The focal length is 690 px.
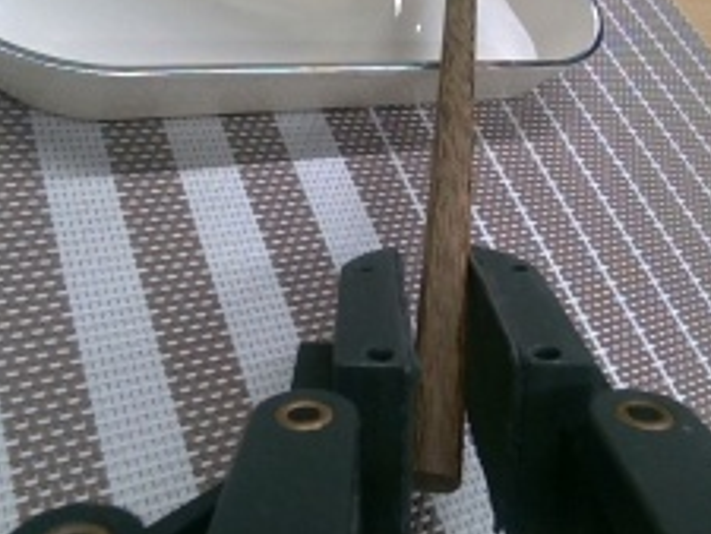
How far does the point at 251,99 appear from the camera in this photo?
0.13 m

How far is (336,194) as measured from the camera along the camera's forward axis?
13.6 cm

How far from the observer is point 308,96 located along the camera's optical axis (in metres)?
0.14

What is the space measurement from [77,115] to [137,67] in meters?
0.02

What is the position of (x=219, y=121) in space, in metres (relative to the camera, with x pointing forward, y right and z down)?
(0.135, -0.027, -0.029)

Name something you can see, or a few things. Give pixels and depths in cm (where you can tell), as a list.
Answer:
- striped placemat (14, 304): 10.2 cm
- chopstick (447, 191)

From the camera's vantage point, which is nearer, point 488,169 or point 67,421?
point 67,421

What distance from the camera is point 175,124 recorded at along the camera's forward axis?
13.1cm

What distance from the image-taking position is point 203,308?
0.11 meters

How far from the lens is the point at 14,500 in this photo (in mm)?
89

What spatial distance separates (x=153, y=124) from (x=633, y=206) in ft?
0.37

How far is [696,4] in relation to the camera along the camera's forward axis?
0.24 metres

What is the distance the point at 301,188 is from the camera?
0.13 meters

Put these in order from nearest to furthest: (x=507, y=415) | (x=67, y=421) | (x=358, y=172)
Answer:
1. (x=507, y=415)
2. (x=67, y=421)
3. (x=358, y=172)

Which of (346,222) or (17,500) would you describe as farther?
(346,222)

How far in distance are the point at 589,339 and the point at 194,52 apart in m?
0.10

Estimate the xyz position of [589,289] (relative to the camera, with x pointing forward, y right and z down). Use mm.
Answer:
(146, 50, 5)

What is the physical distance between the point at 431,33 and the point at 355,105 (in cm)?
4.0
